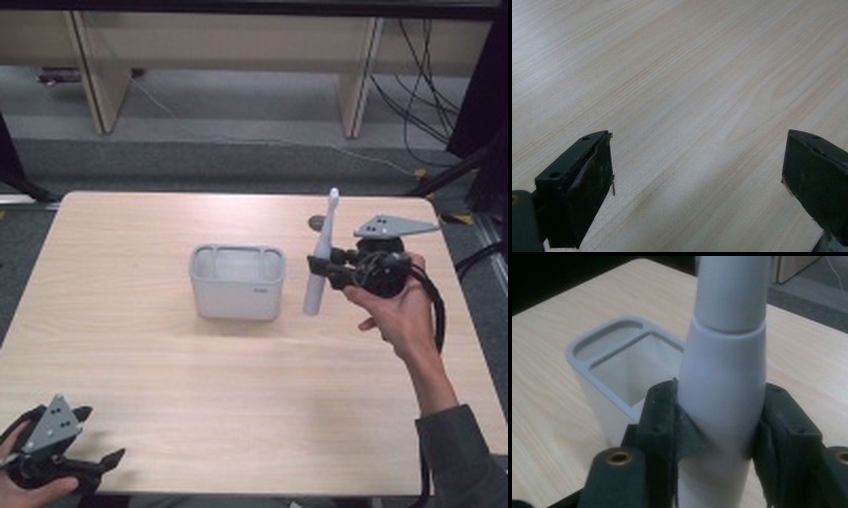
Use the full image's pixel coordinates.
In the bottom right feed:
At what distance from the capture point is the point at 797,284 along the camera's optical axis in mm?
1794

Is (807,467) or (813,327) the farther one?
(813,327)

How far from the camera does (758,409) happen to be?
3.53 inches

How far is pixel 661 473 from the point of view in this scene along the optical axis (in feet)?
0.245

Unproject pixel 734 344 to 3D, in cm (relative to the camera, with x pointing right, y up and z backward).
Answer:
(1.3, 0.9, -7.7)

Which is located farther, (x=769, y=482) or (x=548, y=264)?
(x=548, y=264)

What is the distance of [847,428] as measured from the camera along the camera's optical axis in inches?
12.69

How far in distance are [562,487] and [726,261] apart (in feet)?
0.956

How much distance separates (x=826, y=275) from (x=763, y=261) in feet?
6.720

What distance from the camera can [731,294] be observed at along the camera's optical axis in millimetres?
71

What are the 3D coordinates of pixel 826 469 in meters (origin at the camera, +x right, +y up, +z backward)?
(0.031, -0.019, -0.067)

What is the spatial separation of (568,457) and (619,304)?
291 mm

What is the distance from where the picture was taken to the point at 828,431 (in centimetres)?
32.2

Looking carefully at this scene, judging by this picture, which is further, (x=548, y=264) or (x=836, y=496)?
(x=548, y=264)

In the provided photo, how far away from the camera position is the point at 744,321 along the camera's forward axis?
75 millimetres

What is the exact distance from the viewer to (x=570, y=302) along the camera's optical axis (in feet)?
1.805

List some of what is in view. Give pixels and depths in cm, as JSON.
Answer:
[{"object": "white rectangular holder", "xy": [619, 366], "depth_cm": 28.0}, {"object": "white electric toothbrush", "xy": [725, 369], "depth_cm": 8.0}]

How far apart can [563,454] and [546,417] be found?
0.196 feet
